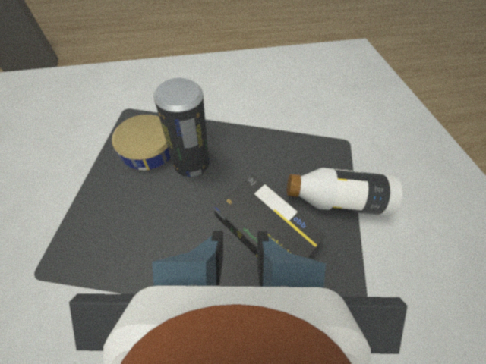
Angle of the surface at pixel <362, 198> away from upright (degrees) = 43
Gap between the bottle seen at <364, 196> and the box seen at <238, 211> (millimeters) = 12
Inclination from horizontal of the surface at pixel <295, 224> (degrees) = 0
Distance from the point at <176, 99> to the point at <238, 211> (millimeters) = 149
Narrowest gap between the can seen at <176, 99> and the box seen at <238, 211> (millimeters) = 62
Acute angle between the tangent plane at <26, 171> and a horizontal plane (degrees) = 0
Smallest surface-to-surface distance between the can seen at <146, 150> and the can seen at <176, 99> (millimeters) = 4
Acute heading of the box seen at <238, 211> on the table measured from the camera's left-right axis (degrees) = 45
